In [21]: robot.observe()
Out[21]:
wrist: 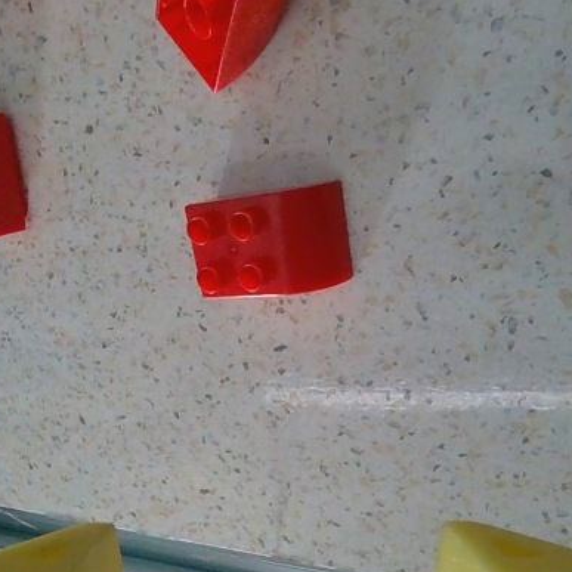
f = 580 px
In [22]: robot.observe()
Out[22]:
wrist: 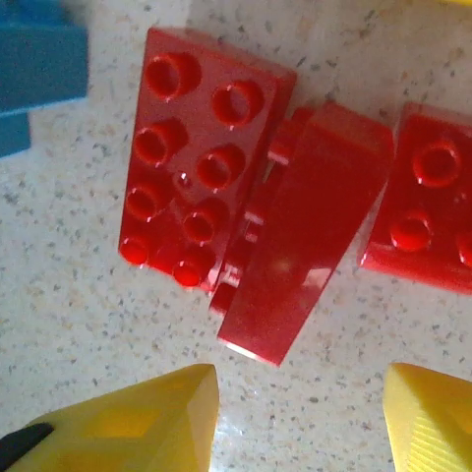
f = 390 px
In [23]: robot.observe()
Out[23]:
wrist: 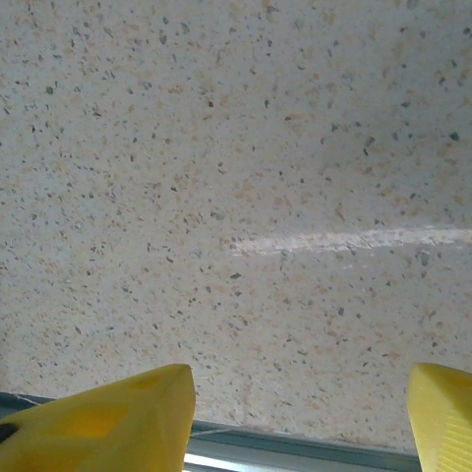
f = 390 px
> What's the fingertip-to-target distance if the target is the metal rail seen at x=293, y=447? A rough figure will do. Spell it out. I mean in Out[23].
Fifteen centimetres.
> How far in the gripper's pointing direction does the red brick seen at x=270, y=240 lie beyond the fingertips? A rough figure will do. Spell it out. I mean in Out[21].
Ten centimetres.
